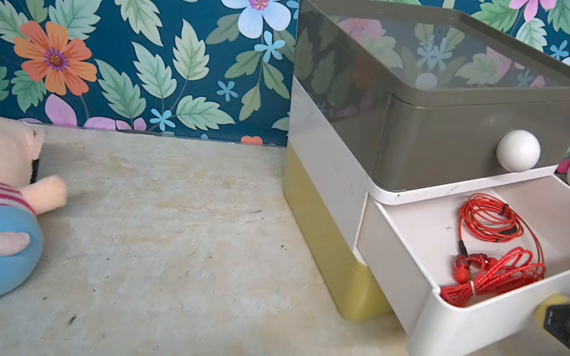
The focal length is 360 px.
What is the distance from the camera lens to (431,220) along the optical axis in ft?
0.978

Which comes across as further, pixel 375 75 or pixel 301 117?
pixel 301 117

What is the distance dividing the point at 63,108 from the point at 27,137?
0.186m

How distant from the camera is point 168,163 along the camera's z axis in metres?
0.496

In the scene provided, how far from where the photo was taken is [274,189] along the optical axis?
472 mm

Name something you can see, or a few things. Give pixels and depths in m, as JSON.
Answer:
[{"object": "grey drawer", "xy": [449, 144], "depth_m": 0.225}]

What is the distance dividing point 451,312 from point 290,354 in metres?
0.159

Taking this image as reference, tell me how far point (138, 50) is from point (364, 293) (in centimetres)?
41.6

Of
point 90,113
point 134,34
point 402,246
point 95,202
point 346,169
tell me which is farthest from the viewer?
point 90,113

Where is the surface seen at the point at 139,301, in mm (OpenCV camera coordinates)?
(-119, 100, 340)

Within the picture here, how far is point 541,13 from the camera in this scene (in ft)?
1.533

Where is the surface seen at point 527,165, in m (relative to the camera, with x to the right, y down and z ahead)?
(0.172, -0.009, 0.229)

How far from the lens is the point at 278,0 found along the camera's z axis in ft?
1.584

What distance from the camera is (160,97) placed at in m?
0.555

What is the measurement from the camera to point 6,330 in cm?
31.9

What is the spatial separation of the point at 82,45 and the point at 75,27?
0.020 m

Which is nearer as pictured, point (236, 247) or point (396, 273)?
point (396, 273)

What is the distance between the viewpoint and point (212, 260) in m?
0.378
